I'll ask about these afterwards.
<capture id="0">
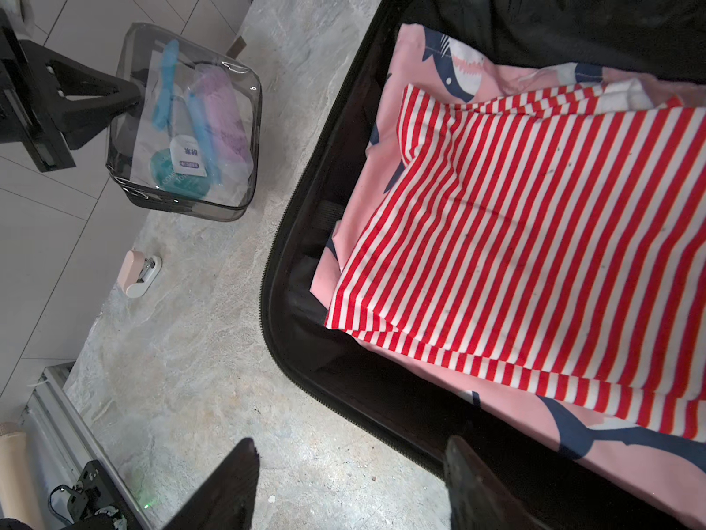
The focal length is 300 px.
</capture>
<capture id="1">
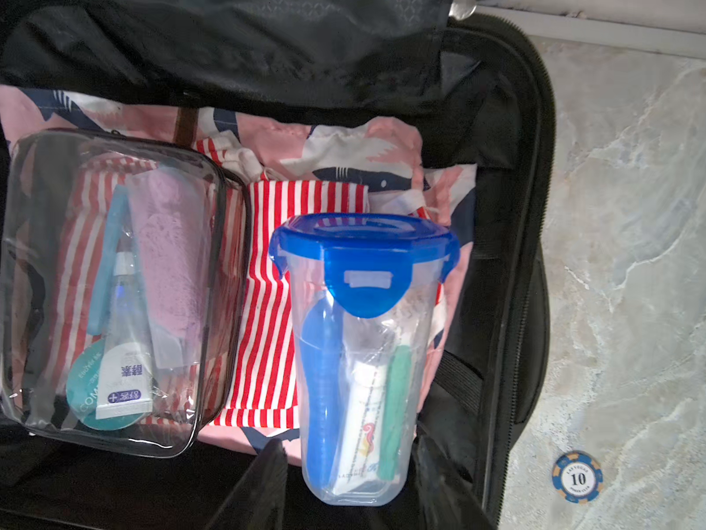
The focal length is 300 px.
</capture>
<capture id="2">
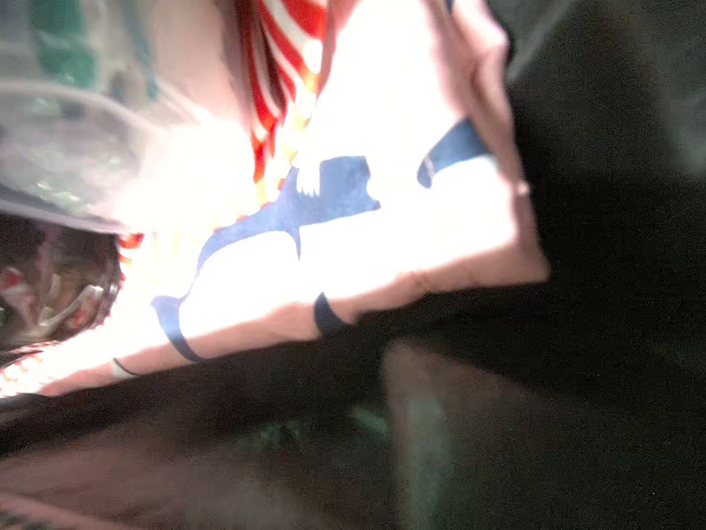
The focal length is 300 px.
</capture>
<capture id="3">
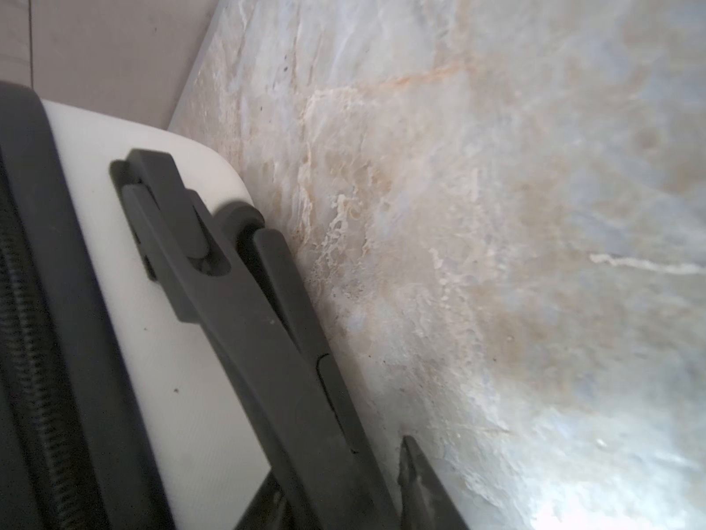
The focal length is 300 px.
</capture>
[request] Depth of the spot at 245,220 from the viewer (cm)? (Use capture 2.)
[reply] That's 12.7 cm.
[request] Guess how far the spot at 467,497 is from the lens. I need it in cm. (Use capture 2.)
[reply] Its depth is about 6.5 cm.
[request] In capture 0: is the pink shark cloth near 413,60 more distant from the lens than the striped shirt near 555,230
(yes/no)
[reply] Yes
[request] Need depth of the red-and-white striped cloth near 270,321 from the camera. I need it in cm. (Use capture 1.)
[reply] It's about 21.3 cm away.
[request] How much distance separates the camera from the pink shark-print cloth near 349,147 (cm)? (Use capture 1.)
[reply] Its depth is about 20.9 cm.
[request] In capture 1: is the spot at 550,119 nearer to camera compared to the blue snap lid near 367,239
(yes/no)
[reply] No
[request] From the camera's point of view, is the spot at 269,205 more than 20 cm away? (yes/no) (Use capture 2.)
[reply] No
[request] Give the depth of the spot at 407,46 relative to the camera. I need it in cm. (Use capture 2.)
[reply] Approximately 7.5 cm.
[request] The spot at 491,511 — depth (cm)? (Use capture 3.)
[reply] The spot at 491,511 sits about 11.1 cm away.
